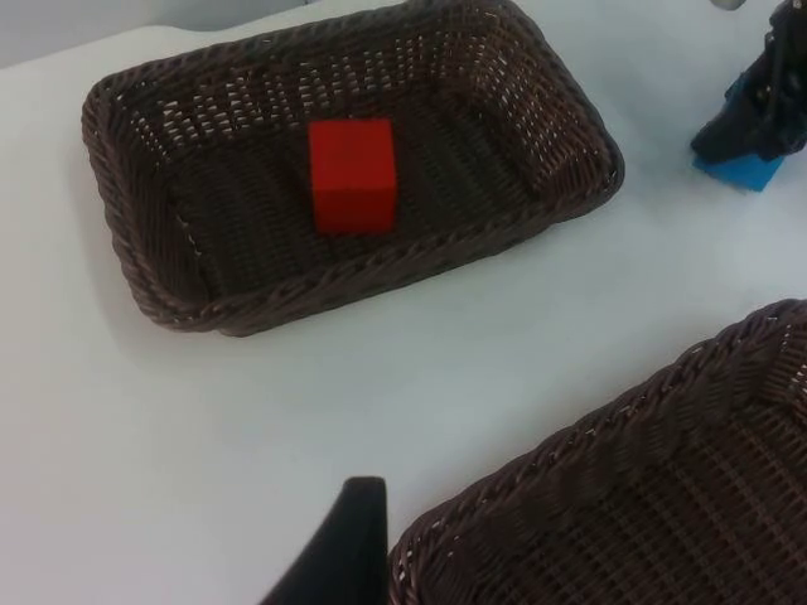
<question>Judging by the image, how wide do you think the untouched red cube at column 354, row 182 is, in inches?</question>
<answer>Best guess: 1.9 in.</answer>
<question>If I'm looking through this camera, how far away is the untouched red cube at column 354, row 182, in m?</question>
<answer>Roughly 0.445 m.</answer>
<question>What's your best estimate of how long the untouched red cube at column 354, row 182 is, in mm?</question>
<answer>That's around 69 mm.</answer>
